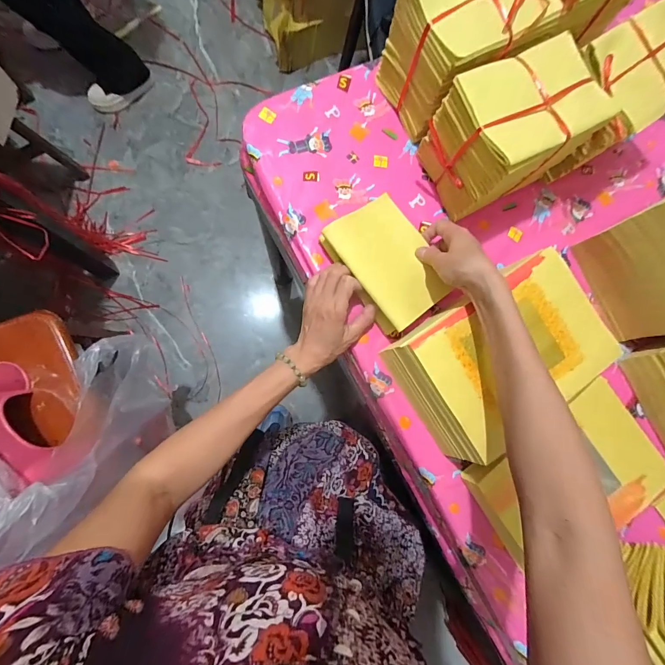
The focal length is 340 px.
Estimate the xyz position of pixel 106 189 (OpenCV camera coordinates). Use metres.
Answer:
(-0.770, -0.484, 1.151)

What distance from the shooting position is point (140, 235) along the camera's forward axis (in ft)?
3.74

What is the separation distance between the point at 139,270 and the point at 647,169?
4.273 ft

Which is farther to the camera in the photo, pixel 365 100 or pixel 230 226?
pixel 230 226

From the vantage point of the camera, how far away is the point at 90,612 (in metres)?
0.20

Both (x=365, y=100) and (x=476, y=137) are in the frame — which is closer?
(x=476, y=137)

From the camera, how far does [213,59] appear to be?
1276mm

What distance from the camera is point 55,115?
1.17 meters

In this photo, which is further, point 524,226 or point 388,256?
point 524,226

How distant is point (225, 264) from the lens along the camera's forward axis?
1.21 m

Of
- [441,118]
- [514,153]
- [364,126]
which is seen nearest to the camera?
[514,153]

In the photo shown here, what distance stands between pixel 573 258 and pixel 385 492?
1.653 ft

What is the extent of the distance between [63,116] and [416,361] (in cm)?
153.4

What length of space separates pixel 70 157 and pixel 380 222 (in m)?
1.22

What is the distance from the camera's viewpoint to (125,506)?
299mm

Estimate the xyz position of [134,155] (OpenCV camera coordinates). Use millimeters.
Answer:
(-697, -620, 1187)

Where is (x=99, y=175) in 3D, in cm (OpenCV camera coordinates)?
(-79.2, -53.1, 114.9)

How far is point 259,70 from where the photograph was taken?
131.4 centimetres

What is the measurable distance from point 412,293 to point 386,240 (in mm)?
79

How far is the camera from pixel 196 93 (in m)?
1.24

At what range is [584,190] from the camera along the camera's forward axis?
545mm

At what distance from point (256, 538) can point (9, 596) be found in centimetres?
21.7

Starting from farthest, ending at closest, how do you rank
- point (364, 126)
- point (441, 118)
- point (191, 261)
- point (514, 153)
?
point (191, 261) > point (364, 126) > point (441, 118) > point (514, 153)
